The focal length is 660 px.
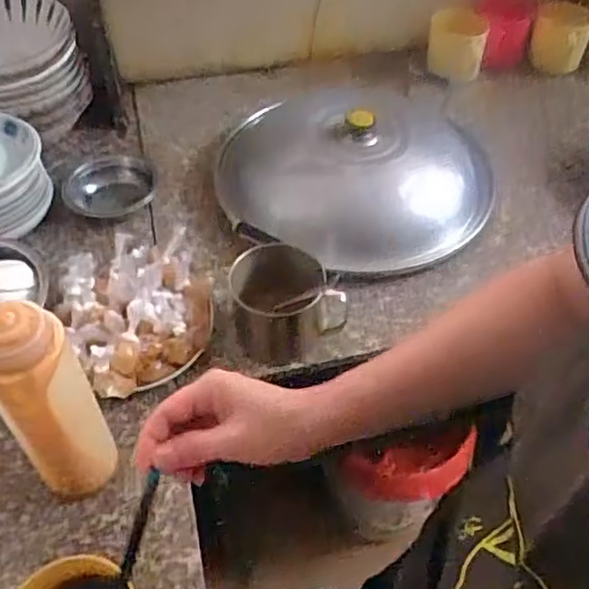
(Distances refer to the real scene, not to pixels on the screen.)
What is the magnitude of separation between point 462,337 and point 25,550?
0.45 m

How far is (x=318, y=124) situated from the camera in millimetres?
898

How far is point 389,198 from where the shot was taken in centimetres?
85.1

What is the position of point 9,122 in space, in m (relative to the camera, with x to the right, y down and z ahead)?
(-0.384, -0.233, 0.887)

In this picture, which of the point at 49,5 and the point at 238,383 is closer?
the point at 238,383

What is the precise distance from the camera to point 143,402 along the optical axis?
2.363 feet

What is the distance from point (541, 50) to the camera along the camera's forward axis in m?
1.11

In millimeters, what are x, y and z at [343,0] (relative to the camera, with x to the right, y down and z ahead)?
(97, -589, 1275)

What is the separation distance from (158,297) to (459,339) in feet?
1.29

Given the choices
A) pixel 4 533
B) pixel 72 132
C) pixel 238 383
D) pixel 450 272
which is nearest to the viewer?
pixel 238 383

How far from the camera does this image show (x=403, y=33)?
4.829 feet

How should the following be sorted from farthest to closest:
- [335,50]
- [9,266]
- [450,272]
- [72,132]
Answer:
[335,50]
[72,132]
[450,272]
[9,266]

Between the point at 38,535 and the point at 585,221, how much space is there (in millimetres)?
552

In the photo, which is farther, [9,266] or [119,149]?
[119,149]

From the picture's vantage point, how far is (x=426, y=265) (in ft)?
2.74

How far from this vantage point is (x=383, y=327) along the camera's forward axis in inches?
31.13

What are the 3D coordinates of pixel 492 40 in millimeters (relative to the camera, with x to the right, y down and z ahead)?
(341, -438, 1088)

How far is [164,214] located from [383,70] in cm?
59.7

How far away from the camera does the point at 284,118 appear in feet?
2.98

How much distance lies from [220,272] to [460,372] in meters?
0.45

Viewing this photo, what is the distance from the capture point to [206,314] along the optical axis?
0.74 meters

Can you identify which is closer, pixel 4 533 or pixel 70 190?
pixel 4 533

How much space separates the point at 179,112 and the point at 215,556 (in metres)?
0.85
